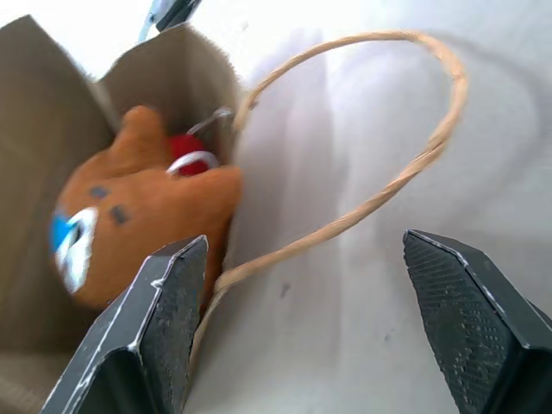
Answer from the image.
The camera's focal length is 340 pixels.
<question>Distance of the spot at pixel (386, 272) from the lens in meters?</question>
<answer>0.12 metres.</answer>
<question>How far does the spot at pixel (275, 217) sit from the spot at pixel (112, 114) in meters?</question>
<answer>0.12 metres.</answer>
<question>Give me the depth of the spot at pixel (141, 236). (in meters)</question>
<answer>0.15 metres.</answer>
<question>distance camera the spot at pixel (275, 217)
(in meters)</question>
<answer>0.18 metres.</answer>
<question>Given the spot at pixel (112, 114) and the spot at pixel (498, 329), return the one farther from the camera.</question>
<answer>The spot at pixel (112, 114).</answer>
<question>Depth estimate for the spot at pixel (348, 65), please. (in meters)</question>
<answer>0.18 metres.</answer>
